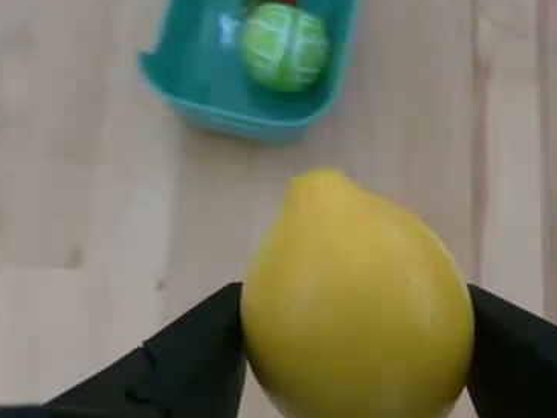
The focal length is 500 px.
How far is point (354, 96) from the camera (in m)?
0.319
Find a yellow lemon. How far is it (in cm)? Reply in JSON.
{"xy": [357, 318], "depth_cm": 7.9}
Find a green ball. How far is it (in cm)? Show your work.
Location: (283, 38)
Opposite edges: (242, 27), (324, 68)
Span in the image = √((324 - 242)² + (68 - 27)²) = 92 px
Actual span ≈ 5.1 cm
Depth = focal length × actual span / span in the image = 500 × 5.1 / 92 = 27.7 cm
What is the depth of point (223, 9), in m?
0.315
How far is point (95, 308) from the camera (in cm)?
27.7
